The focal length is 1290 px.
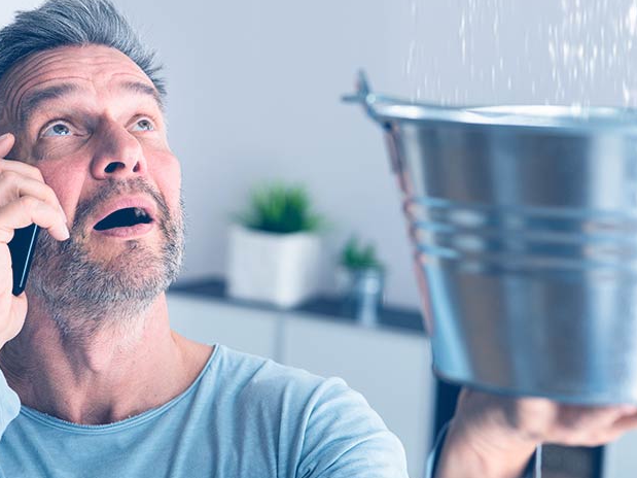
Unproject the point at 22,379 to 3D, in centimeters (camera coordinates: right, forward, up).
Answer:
(-33, 142, -15)

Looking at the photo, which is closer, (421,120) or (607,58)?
(421,120)

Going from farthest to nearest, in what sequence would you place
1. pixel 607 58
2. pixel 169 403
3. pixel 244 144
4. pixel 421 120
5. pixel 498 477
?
pixel 244 144
pixel 607 58
pixel 169 403
pixel 498 477
pixel 421 120

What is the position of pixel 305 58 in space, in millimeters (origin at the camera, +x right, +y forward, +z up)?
(-40, 3915, 546)

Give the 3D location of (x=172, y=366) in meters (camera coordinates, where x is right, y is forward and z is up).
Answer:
(-0.16, 1.42, -0.14)

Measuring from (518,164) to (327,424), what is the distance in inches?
29.3

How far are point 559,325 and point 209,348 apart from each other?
2.90 feet

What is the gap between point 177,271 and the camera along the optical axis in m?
1.46

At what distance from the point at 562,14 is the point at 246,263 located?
1181 mm

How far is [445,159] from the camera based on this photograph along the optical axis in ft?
2.12

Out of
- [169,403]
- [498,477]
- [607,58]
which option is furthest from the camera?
[607,58]

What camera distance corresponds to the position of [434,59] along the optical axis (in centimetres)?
330

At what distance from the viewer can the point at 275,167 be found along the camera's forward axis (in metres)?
4.01

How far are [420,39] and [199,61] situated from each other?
98 cm

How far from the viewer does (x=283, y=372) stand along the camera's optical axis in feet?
4.62

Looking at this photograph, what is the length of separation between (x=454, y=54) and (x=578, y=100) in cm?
46

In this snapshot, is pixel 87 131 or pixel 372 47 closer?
pixel 87 131

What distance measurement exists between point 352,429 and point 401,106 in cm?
69

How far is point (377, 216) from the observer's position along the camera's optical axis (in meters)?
3.82

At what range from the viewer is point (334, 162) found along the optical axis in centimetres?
388

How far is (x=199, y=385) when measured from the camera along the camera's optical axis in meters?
1.39

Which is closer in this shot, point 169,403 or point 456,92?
point 169,403

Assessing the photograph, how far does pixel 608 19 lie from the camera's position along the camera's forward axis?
325cm
